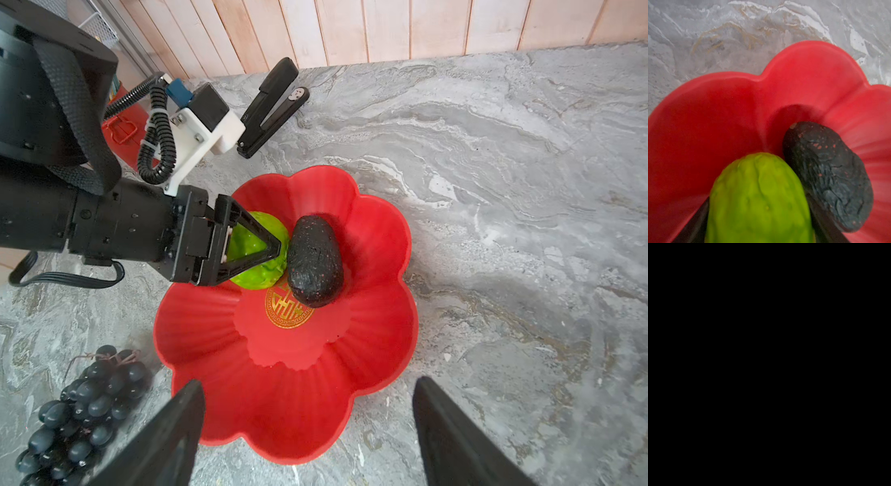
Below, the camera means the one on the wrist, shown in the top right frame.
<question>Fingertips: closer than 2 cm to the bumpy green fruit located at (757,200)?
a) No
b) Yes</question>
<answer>a)</answer>
